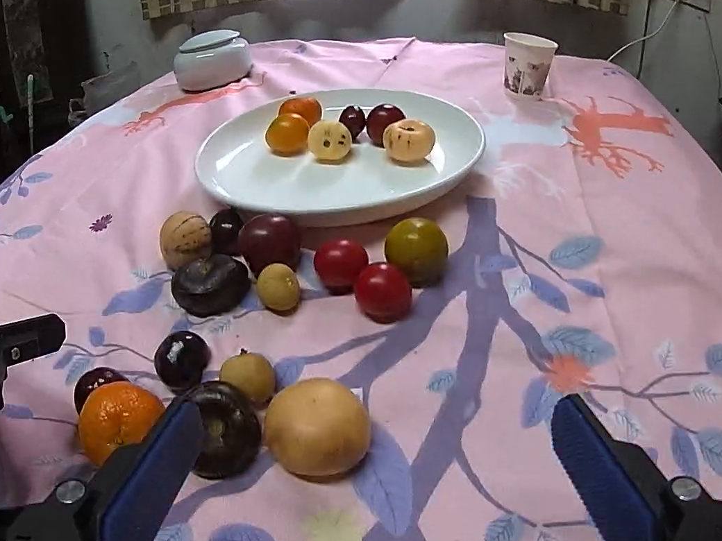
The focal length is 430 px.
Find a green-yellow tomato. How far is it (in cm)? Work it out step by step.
Position in the image: (415, 250)
Opposite edges: (394, 225), (444, 274)
Size in pixels = √((444 - 394)² + (274 - 225)²) = 70 px
Actual size ≈ 4.1 cm
Distance from the camera = focal length × actual size / size in pixels = 430 × 4.1 / 70 = 25.2 cm
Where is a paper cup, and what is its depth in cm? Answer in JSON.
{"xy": [529, 65], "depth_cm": 47.1}
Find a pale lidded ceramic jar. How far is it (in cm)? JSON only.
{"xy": [214, 59], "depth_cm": 59.0}
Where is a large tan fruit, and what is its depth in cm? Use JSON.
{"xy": [318, 426], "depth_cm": 16.2}
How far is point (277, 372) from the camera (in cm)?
21.5
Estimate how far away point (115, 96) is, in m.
1.025
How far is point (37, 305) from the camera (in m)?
0.258
